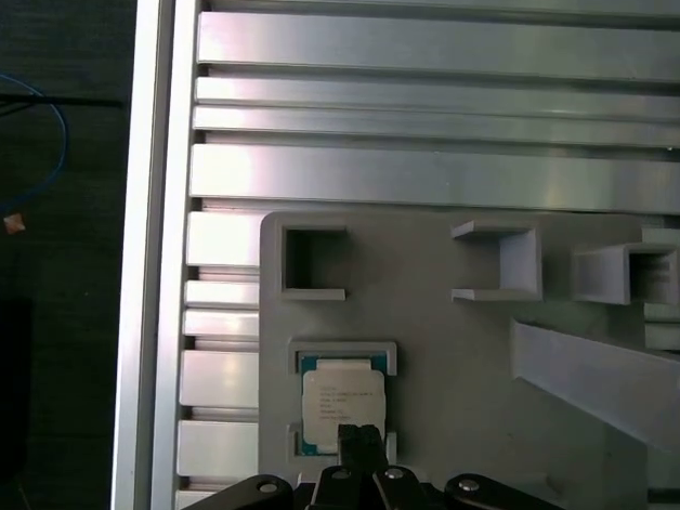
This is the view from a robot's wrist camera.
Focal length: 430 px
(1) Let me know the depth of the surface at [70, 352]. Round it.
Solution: 108 cm
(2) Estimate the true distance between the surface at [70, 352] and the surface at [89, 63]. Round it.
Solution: 76 cm
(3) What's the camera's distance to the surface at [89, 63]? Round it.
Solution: 112 cm
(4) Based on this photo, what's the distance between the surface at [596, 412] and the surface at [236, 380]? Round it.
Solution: 18 cm
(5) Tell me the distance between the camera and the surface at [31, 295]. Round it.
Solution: 109 cm
